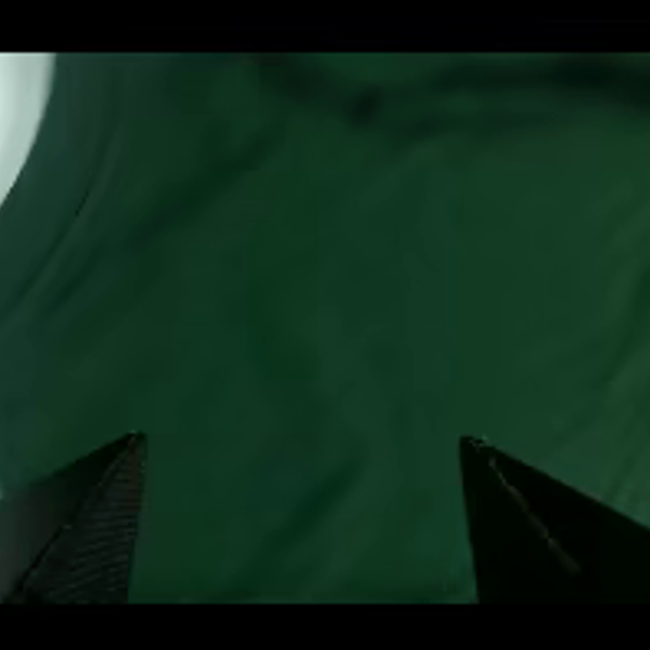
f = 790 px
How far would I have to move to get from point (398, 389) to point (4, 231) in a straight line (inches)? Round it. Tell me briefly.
The Euclidean distance from point (398, 389) to point (4, 231) measures 7 inches.
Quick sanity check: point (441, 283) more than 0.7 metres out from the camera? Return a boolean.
false
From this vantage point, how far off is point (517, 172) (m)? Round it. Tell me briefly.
From the viewpoint of this photo, point (517, 172) is 0.34 metres away.
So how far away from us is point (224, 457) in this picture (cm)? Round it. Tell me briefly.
The depth of point (224, 457) is 32 centimetres.
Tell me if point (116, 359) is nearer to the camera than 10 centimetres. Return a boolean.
false
